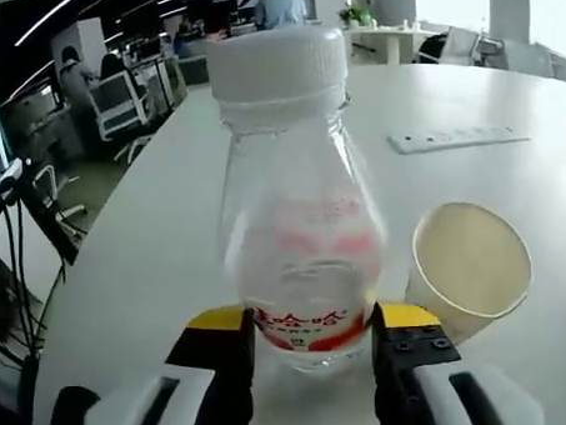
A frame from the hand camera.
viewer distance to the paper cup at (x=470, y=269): 127 millimetres.
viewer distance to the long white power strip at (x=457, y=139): 331 millimetres.
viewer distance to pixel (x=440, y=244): 132 millimetres.
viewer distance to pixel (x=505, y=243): 107 millimetres.
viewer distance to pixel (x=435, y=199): 249 millimetres.
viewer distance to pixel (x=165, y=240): 269 millimetres.
